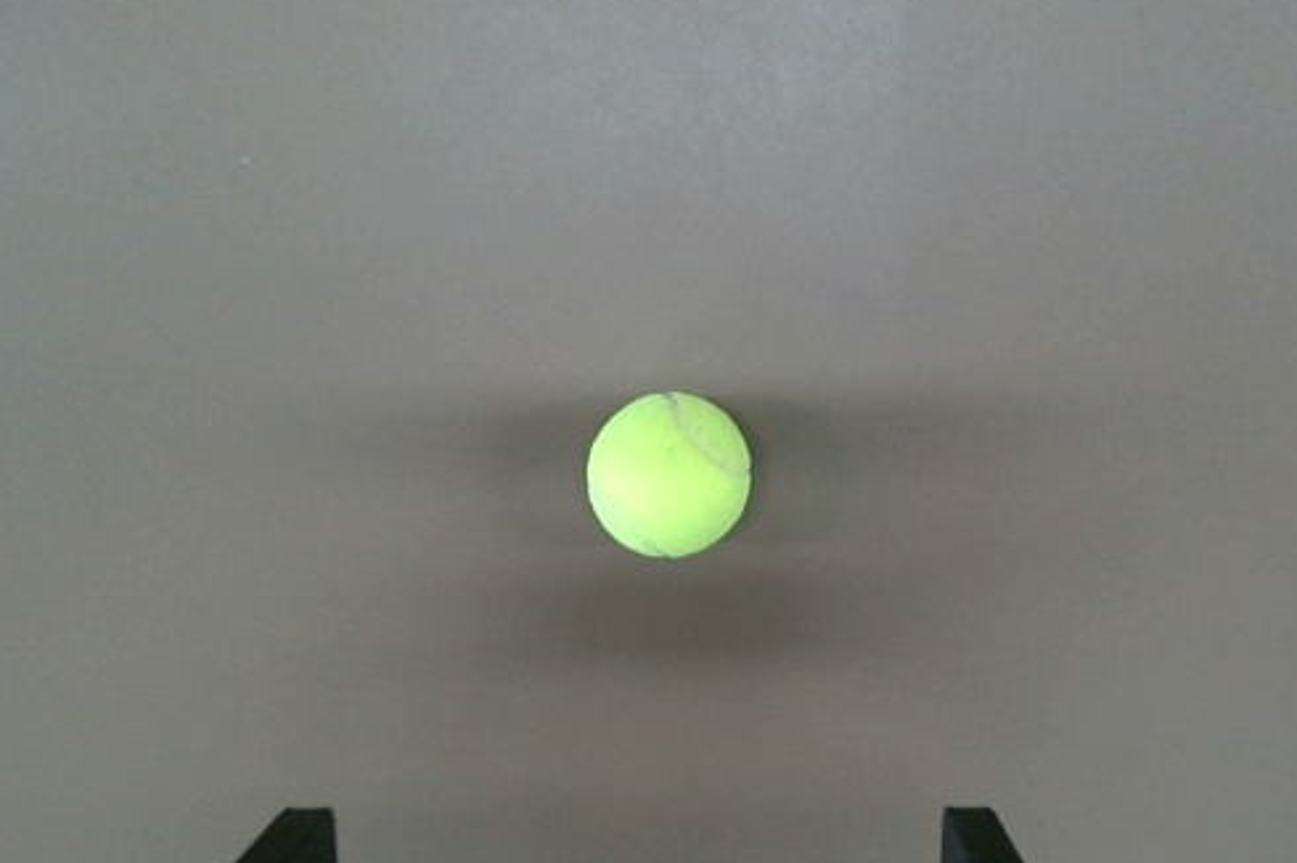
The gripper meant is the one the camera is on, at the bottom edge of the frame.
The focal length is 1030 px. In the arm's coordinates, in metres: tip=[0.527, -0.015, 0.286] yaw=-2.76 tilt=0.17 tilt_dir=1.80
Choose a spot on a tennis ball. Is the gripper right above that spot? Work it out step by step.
Tennis ball: pixel (673, 459)
Spot straight below the gripper: (695, 439)
Offset right in the image ≈ -0.008 m
Offset up in the image ≈ -0.007 m
Image right, in the arm's axes = (cos(yaw), sin(yaw)) = (cos(-2.76), sin(-2.76)) = (-0.928, -0.372)
Image up, in the arm's axes = (-sin(yaw), cos(yaw)) = (0.372, -0.928)
Move = offset right × image right + offset up × image up = -0.008 × (-0.928, -0.372) + (-0.007) × (0.372, -0.928) = (0.005, 0.009) m
New position = tip + move = (0.527, -0.015) + (0.005, 0.009) = (0.532, -0.006) m
Distance to move = √(0.005² + 0.009²) = 0.010 m
Lined up (within 0.02 m)? 0.010 < 0.02, so yes
